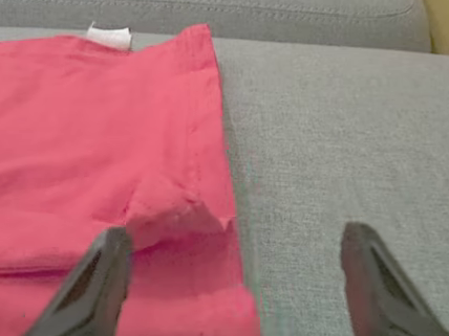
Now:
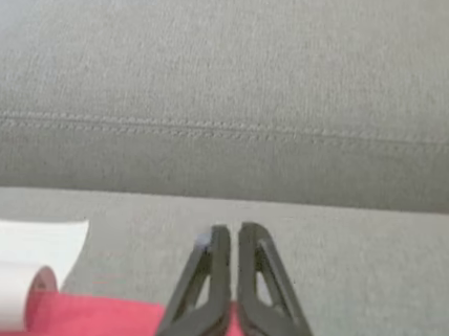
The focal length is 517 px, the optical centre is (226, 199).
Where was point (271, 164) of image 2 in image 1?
[219, 31]
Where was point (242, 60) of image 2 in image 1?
out of view
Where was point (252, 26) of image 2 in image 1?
out of view
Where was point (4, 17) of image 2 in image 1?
out of view
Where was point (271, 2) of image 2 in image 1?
out of view
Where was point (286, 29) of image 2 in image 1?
out of view
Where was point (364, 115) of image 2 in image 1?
out of view
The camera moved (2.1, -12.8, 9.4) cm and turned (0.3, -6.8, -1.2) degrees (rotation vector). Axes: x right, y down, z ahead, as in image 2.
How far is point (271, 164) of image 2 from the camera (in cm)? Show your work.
Same point in image 1: (219, 31)
Lens distortion: small
With the camera's turn undone = (219, 31) rotated by (-0.3, 6.8, 1.2) degrees = (284, 34)
Disparity in y = 34 − 164 = -130 px
Pixels from centre = 34 − 199 = -165 px
Depth = (focal length × move down − pixels from centre × move ahead) ÷ disparity = (517 × (-12.8) − (-165) × 9.4) ÷ (-130) = (-6617.6 − (-1551)) ÷ (-130) = -5066.6 ÷ (-130) = 39.0 cm
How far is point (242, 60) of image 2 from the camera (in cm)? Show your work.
Same point in image 1: out of view, so can't triangulate
Depth ≈ 40.5 cm
